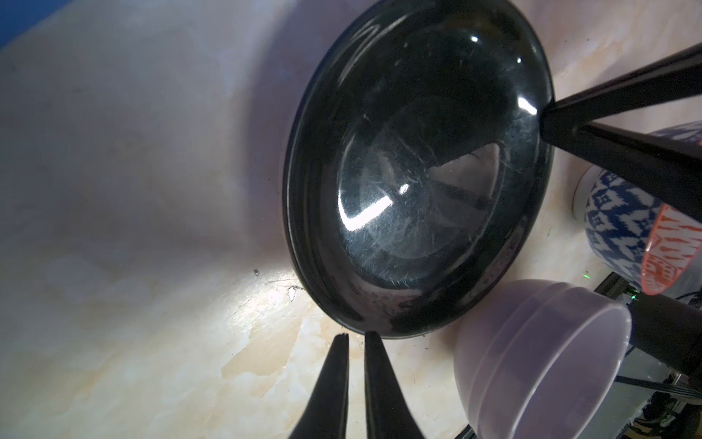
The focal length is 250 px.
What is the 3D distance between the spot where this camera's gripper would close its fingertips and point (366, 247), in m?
0.04

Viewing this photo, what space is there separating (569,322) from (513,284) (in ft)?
0.13

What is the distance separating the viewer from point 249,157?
0.328ft

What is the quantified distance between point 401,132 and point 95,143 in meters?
0.11

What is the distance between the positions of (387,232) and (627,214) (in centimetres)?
16.5

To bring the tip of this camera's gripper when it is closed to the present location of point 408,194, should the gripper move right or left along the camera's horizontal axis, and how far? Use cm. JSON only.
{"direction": "right", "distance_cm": 2.8}

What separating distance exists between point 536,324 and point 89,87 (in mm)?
208

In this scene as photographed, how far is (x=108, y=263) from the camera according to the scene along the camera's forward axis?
9.0 cm

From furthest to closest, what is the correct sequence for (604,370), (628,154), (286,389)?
(604,370), (286,389), (628,154)

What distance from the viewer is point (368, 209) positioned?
11.6 centimetres

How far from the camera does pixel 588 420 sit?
0.17m

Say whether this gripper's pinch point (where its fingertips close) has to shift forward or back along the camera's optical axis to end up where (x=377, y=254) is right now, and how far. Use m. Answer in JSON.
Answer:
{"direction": "forward", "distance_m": 0.032}

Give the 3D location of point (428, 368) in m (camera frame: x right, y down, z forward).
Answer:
(0.058, 0.114, 0.190)

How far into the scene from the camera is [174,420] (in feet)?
0.38

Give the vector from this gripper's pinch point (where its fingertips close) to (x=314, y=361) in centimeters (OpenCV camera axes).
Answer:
(-2.2, 3.1, 4.8)

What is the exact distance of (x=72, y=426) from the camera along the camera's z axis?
0.327ft

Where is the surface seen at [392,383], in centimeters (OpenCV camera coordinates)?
(1.0, 4.5, 6.8)

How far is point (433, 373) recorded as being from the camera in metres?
0.19

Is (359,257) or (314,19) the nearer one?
(314,19)

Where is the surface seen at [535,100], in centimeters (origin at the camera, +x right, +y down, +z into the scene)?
(9.6, -5.5, 13.0)

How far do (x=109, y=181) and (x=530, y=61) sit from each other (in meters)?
0.18

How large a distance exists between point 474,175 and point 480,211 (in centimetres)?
2.2

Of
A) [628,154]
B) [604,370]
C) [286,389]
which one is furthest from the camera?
[604,370]

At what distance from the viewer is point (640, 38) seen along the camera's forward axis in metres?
0.19

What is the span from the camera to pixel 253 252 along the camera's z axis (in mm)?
111

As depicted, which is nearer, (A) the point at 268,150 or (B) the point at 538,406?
(A) the point at 268,150

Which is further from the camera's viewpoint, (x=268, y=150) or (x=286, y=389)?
(x=286, y=389)
